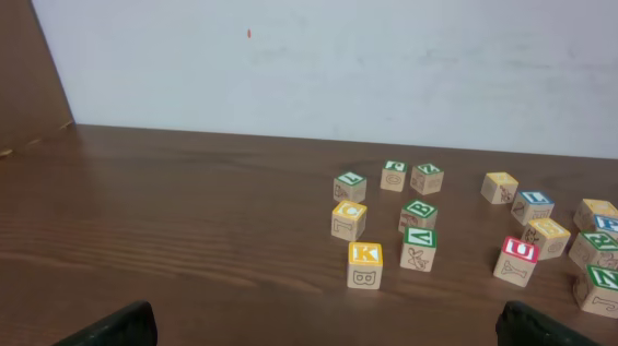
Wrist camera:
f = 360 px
The fingertips would come level with the block seen at (602, 289) after a forward move of 0.16 m.
Distance from the claw tips to the cube seen at (546, 234) is estimated at 0.34 m.
To bring the tool in line with the block seen at (602, 289), nudge it right.
